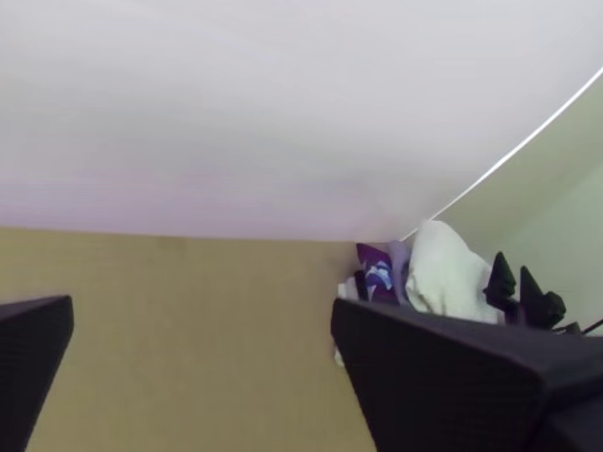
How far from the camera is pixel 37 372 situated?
77 mm

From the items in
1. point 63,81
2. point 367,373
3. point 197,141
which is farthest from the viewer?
point 197,141

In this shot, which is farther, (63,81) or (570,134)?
(570,134)

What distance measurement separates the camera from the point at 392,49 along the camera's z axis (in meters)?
0.62

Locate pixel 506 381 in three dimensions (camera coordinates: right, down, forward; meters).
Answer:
(0.031, 0.023, 0.058)

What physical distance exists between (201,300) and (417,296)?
1.030 ft

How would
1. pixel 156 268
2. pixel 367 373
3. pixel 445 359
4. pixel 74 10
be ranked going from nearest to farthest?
1. pixel 445 359
2. pixel 367 373
3. pixel 74 10
4. pixel 156 268

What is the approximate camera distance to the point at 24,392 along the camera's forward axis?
7.1 centimetres

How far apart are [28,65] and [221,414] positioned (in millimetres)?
471

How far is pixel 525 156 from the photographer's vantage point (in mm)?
1207

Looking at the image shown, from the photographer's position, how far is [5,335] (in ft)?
0.21

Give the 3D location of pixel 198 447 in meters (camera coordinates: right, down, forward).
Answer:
(-0.105, 0.257, 0.452)

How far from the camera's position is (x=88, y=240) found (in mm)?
501

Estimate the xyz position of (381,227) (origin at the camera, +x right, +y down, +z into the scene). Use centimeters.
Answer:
(21.7, 0.7, 118.2)

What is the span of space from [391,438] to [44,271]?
47.1 centimetres

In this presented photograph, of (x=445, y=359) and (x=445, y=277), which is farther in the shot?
(x=445, y=277)

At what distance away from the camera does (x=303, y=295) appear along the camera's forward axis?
69.7 cm

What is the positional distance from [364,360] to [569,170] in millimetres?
1825

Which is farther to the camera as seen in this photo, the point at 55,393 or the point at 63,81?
the point at 63,81

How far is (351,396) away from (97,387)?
386mm

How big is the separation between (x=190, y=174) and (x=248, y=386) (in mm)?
344

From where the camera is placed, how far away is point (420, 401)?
7.7 cm

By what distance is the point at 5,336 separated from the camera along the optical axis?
0.07 meters
